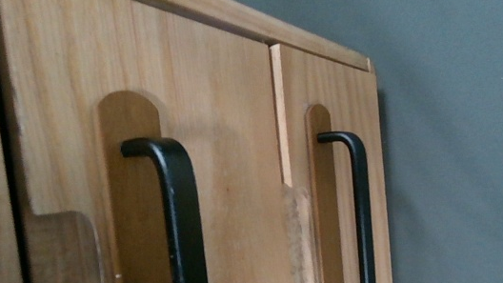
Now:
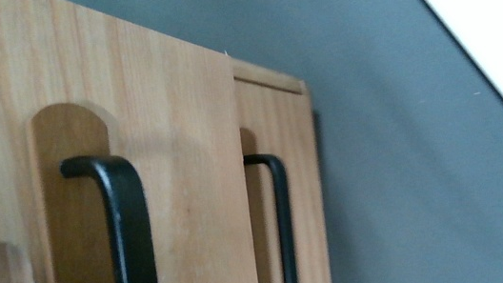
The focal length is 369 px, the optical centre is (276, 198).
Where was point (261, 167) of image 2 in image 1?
[336, 145]
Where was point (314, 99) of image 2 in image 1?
[381, 79]
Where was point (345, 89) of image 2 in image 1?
[415, 66]
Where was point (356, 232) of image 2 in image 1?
[421, 216]
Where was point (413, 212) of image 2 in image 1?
[487, 197]
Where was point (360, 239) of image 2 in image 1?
[425, 224]
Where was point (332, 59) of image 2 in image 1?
[402, 35]
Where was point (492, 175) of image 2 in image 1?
out of view
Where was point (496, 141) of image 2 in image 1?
out of view
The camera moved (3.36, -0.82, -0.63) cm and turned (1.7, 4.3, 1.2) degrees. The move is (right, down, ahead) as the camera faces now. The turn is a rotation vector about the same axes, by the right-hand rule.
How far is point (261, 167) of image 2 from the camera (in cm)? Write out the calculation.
Same point in image 1: (336, 145)
Lens distortion: small
Without the rotation = (336, 145) rotated by (-1.7, -4.3, -1.2) degrees = (307, 156)
Disparity in x = 307 - 261 = 46 px
Pixels from centre = 307 - 276 = 31 px
Depth = (focal length * move right - pixels from centre * move ahead) / disparity = (369 * 3.36 - 31 * (-0.63)) / 46 = (1239.84 - (-19.53)) / 46 = 1259.37 / 46 = 27.4 cm
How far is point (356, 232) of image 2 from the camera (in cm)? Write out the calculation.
Same point in image 1: (421, 216)
Lens distortion: small
Without the rotation = (421, 216) rotated by (-1.7, -4.3, -1.2) degrees = (391, 224)
Disparity in x = 391 - 356 = 35 px
Pixels from centre = 391 - 276 = 115 px
Depth = (focal length * move right - pixels from centre * move ahead) / disparity = (369 * 3.36 - 115 * (-0.63)) / 35 = (1239.84 - (-72.45)) / 35 = 1312.29 / 35 = 37.5 cm
